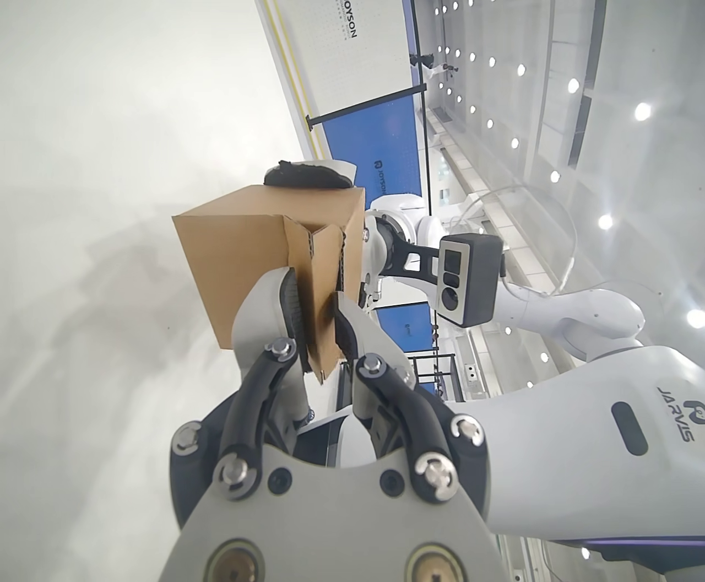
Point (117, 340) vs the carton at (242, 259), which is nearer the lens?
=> carton at (242, 259)
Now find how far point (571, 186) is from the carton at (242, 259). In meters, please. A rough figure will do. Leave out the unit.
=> 6.37
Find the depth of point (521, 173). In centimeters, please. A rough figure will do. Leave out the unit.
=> 539
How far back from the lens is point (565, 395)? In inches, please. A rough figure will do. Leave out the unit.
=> 15
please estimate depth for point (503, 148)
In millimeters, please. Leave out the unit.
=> 5553
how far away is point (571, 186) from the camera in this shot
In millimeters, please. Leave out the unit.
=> 4461
